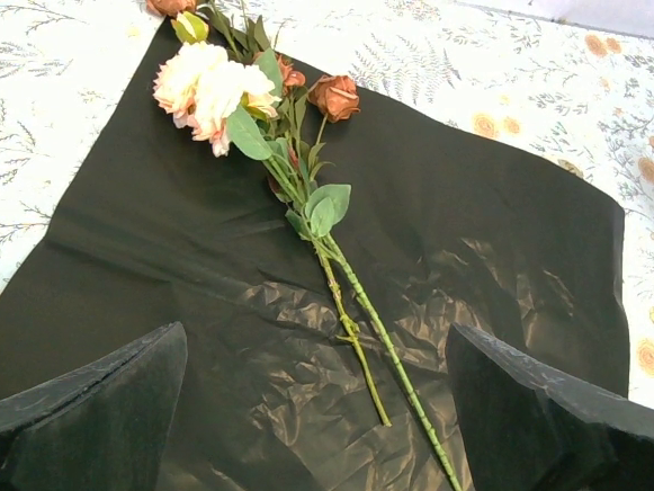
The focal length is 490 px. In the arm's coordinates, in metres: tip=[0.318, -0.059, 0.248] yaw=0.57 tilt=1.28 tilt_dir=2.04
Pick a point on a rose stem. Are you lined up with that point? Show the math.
Rose stem: pixel (329, 239)
Spot straight below the gripper: (215, 414)
Error right in the picture ≈ 0.078 m
Error up in the picture ≈ 0.141 m
Picture right, in the arm's axes = (cos(yaw), sin(yaw)) = (cos(0.57), sin(0.57)) = (0.842, 0.540)
Picture up, in the arm's axes = (-sin(yaw), cos(yaw)) = (-0.540, 0.842)
Move = error right × picture right + error up × picture up = 0.078 × (0.842, 0.540) + 0.141 × (-0.540, 0.842) = (-0.010, 0.161) m
New position = tip + move = (0.318, -0.059) + (-0.010, 0.161) = (0.308, 0.102) m
Distance to move = √((-0.010)² + 0.161²) = 0.161 m
Lined up (within 0.02 m)? 0.161 ≥ 0.02, so no
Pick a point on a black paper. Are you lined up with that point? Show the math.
Black paper: pixel (477, 235)
Spot straight below the gripper: (215, 414)
Error right in the picture ≈ 0.243 m
Error up in the picture ≈ 0.181 m
Picture right, in the arm's axes = (cos(yaw), sin(yaw)) = (cos(0.57), sin(0.57)) = (0.842, 0.540)
Picture up, in the arm's axes = (-sin(yaw), cos(yaw)) = (-0.540, 0.842)
Move = error right × picture right + error up × picture up = 0.243 × (0.842, 0.540) + 0.181 × (-0.540, 0.842) = (0.107, 0.284) m
New position = tip + move = (0.318, -0.059) + (0.107, 0.284) = (0.425, 0.225) m
Distance to move = √(0.107² + 0.284²) = 0.303 m
Lined up (within 0.02 m)? 0.303 ≥ 0.02, so no
